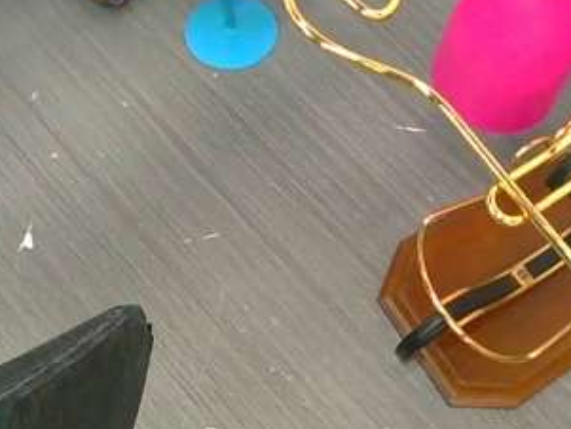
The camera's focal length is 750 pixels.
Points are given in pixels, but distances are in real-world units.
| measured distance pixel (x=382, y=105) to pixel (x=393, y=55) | 4.9 cm. |
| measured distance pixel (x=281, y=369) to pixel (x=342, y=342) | 4.5 cm. |
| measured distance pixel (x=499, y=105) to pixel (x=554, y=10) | 6.8 cm. |
